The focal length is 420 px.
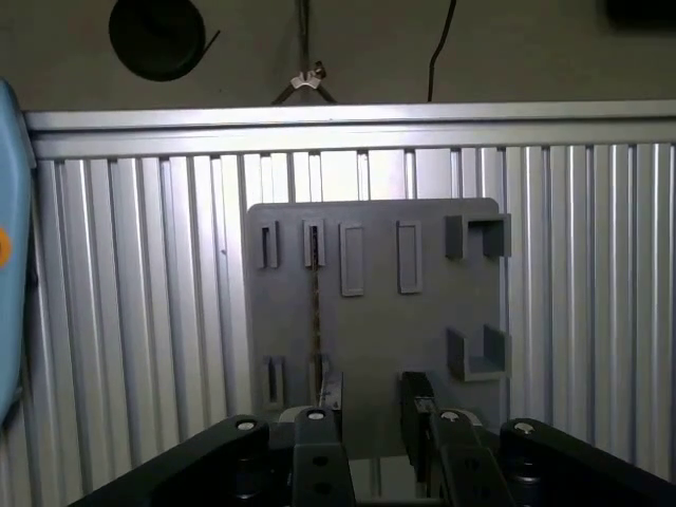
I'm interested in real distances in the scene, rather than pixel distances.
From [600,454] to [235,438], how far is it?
86 millimetres

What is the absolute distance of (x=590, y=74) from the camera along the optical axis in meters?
1.198

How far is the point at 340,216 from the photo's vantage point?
0.333 meters

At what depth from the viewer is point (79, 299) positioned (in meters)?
0.329

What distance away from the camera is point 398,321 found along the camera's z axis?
344mm

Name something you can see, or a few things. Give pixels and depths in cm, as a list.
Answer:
- grey holder tray [421, 318]: 34.6 cm

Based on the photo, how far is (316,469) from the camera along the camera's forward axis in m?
0.088

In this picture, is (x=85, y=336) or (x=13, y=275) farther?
(x=85, y=336)

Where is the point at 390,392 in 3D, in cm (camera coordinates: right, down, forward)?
(4.3, 11.2, 34.8)

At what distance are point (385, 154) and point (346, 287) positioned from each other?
0.114m

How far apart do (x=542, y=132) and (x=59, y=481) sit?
1.621 ft

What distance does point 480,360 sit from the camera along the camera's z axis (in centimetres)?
34.2

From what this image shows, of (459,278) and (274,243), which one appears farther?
(459,278)

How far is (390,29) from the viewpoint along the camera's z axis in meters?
1.124

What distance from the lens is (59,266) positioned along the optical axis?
325mm

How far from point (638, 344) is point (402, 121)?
0.289 m

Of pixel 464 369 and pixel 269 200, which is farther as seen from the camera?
pixel 269 200

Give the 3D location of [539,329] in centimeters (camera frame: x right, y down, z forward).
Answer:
(17.5, 6.2, 36.3)
